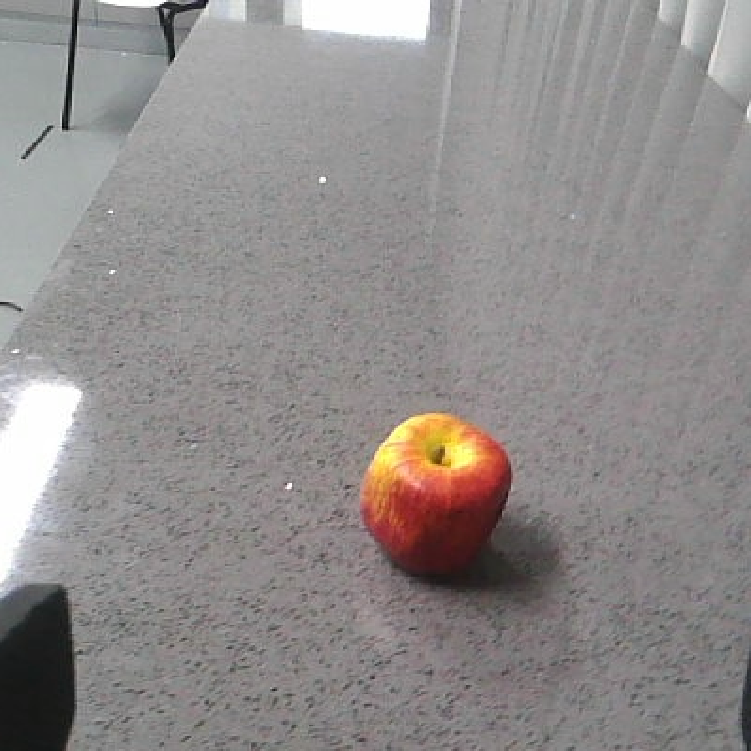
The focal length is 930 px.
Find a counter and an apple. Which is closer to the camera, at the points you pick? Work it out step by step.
Counter: pixel (289, 229), depth ≈ 75.2 cm
Apple: pixel (436, 493), depth ≈ 41.8 cm
Depths: 41.8 < 75.2
Answer: apple
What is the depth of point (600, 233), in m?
0.813
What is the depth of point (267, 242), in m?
0.727
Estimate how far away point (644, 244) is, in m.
0.801
